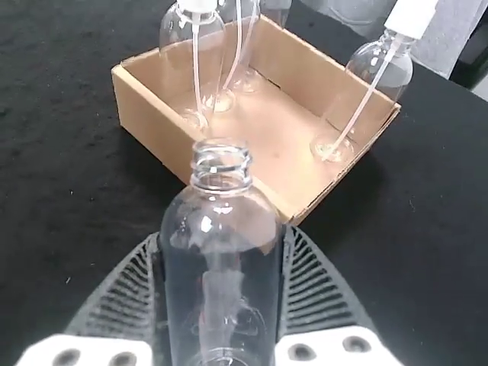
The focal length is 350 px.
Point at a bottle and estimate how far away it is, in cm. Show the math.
Position in the image: (382, 62)
Endpoints: (347, 64), (403, 92)
Size in the image = √((403 - 347)² + (92 - 64)²) = 63 px
True size ≈ 4.0 cm
Distance = focal length · true size / size in the image = 350 · 4.0 / 63 = 22.2 cm
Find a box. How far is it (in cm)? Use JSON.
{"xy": [275, 117], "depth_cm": 29.5}
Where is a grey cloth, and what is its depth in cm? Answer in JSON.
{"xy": [438, 51], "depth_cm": 51.6}
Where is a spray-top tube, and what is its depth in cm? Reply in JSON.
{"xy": [410, 17], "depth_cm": 19.4}
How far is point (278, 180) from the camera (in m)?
0.258
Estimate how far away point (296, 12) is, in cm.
39.0
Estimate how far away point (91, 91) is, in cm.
26.8
